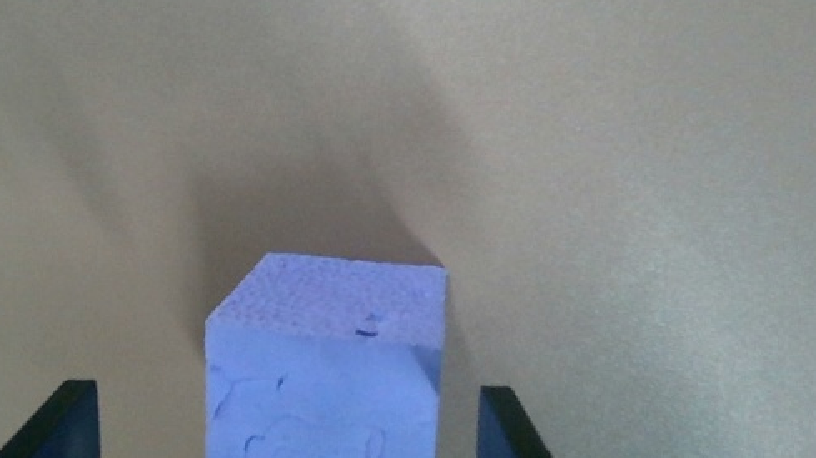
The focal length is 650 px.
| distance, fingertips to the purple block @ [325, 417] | 11 mm |
